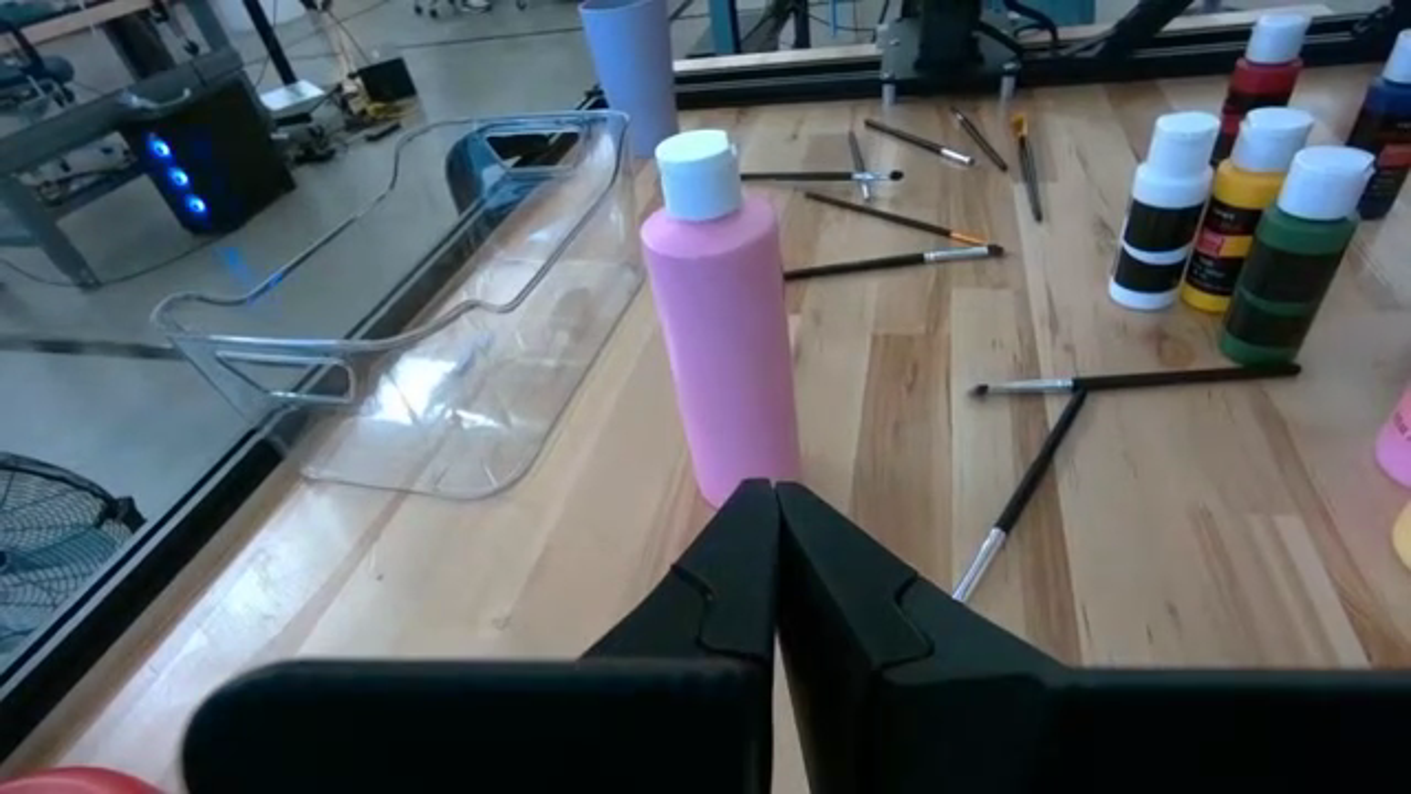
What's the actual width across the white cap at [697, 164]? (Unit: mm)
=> 26 mm wide.
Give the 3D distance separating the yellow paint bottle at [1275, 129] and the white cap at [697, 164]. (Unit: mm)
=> Approximately 283 mm.
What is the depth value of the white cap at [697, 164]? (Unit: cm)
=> Its depth is about 23.0 cm.
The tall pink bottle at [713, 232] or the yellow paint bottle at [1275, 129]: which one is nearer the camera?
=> The closer one is the tall pink bottle.
